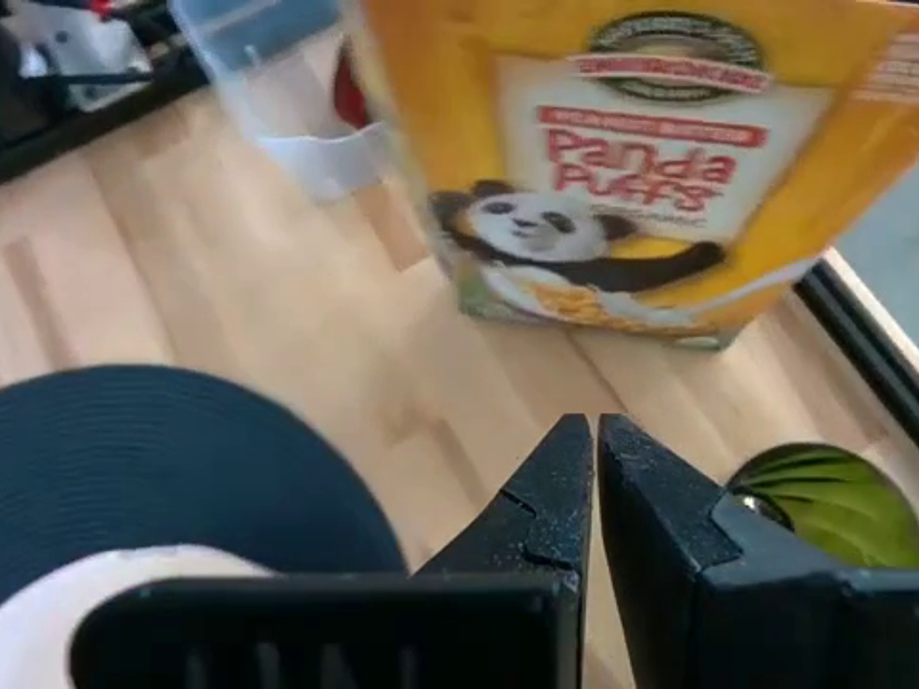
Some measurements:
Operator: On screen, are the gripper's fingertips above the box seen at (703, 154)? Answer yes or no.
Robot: No.
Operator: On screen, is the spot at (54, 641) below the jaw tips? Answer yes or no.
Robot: Yes.
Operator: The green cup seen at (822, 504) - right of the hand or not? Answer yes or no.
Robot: Yes.
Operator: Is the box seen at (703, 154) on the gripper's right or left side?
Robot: Right.
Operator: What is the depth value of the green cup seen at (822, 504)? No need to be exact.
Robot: 254 mm.
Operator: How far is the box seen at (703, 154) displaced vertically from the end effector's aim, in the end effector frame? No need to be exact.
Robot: Up 42 mm.
